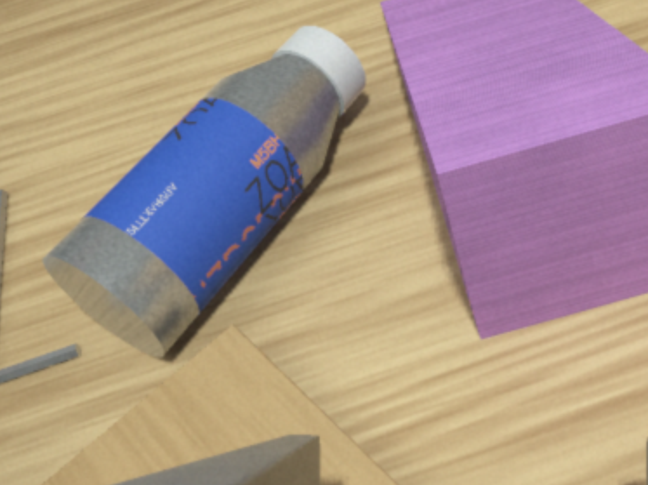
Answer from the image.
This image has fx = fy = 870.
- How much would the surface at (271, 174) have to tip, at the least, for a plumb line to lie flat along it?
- approximately 17 deg
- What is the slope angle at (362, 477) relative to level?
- approximately 0 deg
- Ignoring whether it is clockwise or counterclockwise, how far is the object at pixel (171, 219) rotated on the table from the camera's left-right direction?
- approximately 54 deg
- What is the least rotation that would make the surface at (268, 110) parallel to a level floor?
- approximately 35 deg
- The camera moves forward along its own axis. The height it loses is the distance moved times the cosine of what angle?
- approximately 42 deg
